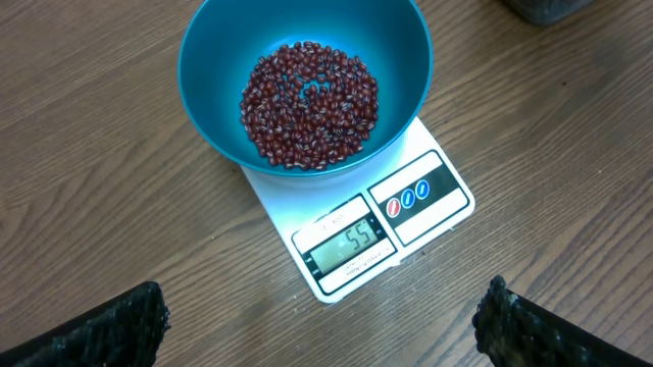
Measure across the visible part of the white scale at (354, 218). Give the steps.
Physical span ≈ 15.2 cm
Opposite edges: (282, 239), (440, 148)
Apparent span = √((440 − 282)² + (239 − 148)²) = 182 px
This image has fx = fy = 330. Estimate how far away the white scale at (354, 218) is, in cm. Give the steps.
Depth = focal length × physical span / apparent span = 330 × 15.2 / 182 = 27.6 cm
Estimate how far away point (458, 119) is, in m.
0.309
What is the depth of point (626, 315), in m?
0.259
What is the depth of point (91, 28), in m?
0.357
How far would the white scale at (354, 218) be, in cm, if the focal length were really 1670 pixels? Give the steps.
Depth = focal length × physical span / apparent span = 1670 × 15.2 / 182 = 139.5 cm
